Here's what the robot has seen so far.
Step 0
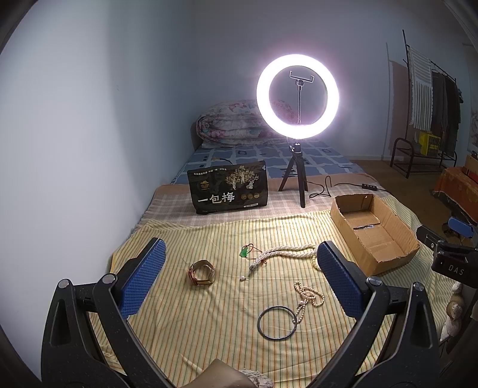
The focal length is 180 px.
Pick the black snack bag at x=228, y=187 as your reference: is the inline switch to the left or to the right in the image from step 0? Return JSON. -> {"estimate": "right"}
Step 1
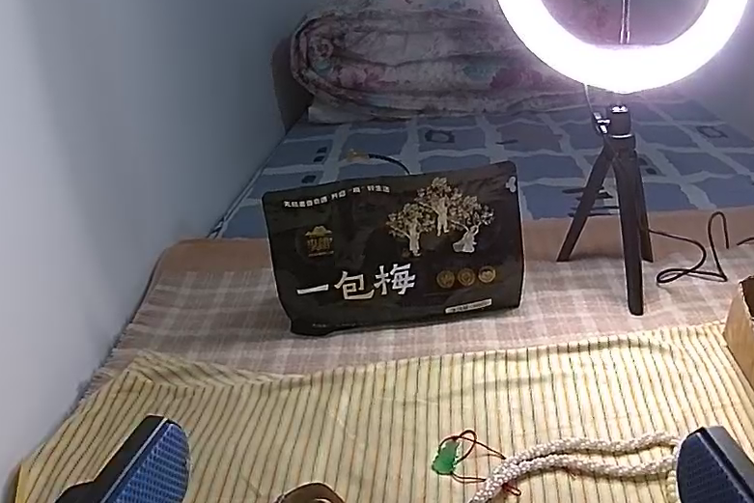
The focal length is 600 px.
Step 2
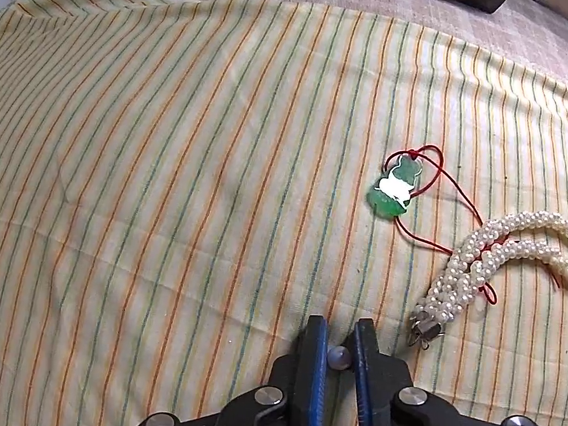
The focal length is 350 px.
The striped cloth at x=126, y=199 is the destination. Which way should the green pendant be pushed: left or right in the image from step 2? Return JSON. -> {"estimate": "left"}
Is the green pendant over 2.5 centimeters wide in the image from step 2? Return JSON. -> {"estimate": false}
